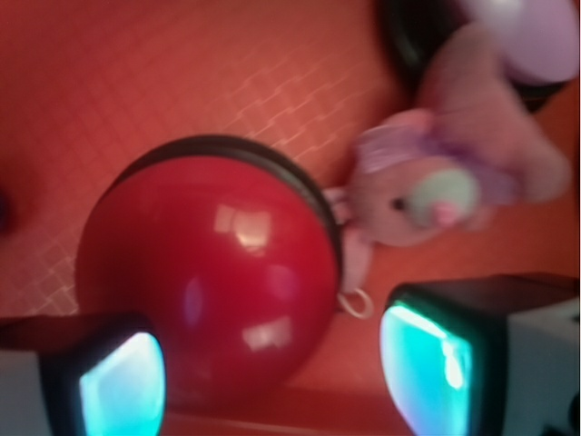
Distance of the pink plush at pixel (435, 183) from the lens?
about 78 mm
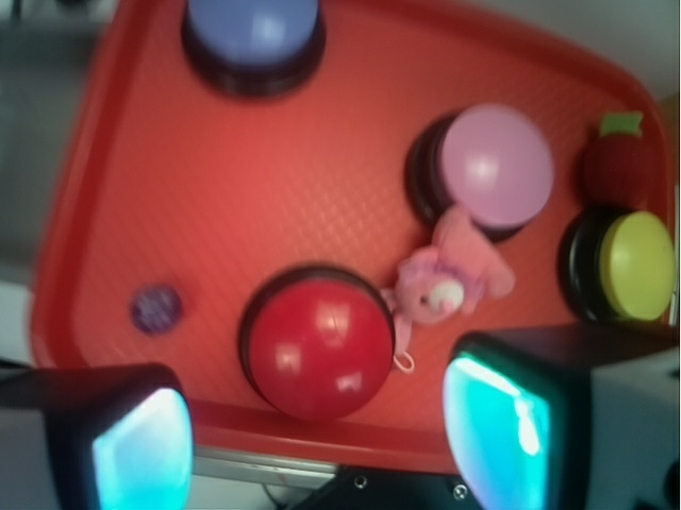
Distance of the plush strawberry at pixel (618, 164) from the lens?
about 203 mm
